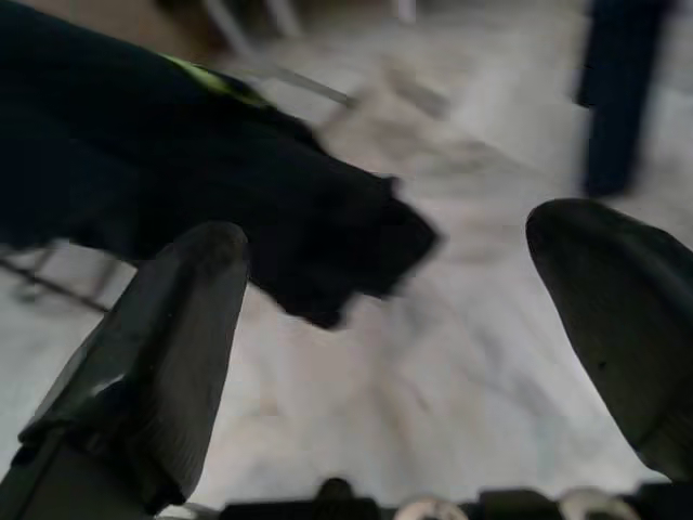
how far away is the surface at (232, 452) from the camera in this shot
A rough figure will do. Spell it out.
Seventy-six centimetres.
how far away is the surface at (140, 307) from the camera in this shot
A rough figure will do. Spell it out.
Six centimetres.
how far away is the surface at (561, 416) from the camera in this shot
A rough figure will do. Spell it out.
Sixty-one centimetres.
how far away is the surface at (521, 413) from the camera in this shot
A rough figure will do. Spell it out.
Sixty-three centimetres.
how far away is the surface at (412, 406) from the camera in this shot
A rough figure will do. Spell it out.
Seventy centimetres.
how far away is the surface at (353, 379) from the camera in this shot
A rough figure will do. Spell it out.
Seventy-six centimetres.
